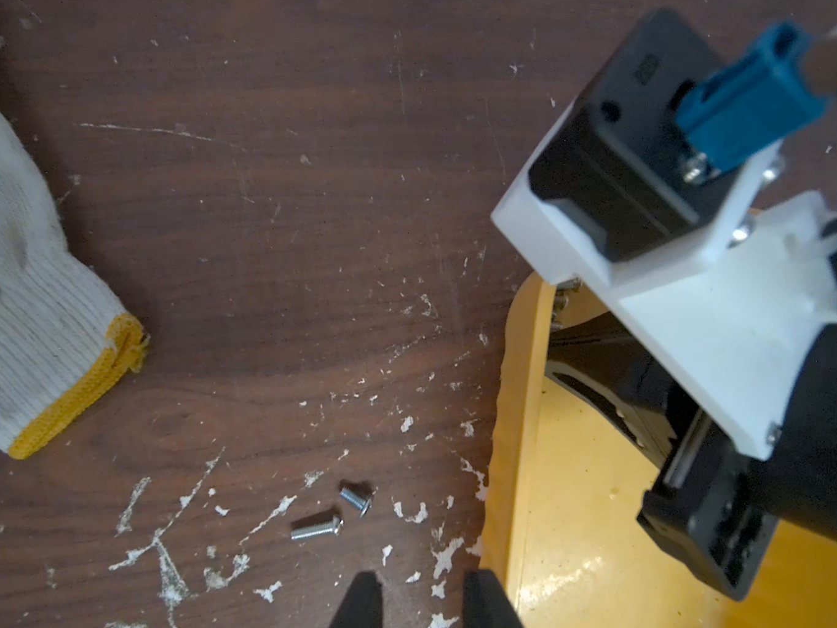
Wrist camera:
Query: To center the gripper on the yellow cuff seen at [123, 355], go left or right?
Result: Left, that's it.
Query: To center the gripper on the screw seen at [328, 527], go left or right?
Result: Left, that's it.
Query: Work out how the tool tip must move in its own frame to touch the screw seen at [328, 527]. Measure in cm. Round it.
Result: It's 4cm left, 7cm down and 8cm forward.
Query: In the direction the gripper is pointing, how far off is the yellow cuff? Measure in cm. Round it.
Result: Roughly 9cm ahead of the tips.
